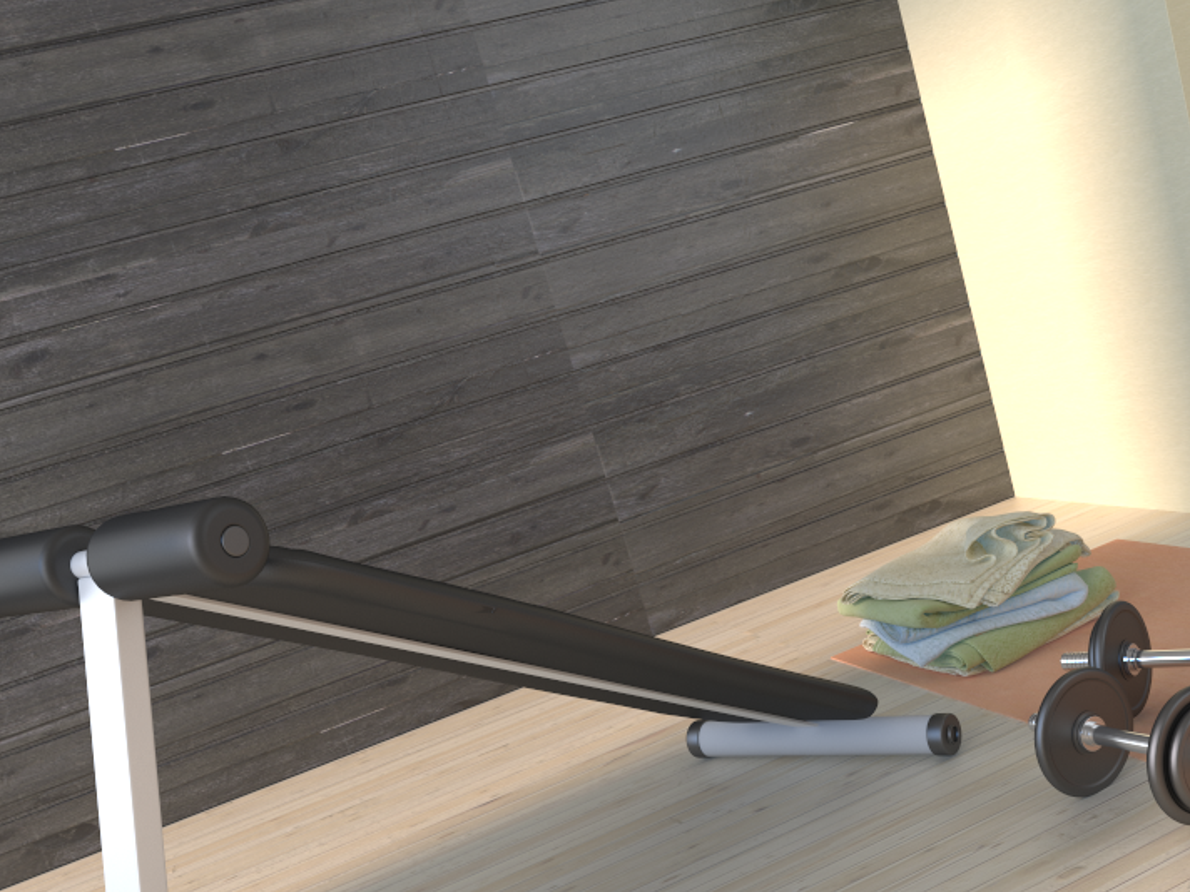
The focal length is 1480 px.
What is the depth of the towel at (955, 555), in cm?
274.5
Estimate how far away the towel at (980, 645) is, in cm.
275.6
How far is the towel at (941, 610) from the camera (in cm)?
277.0
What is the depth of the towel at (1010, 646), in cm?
278.1
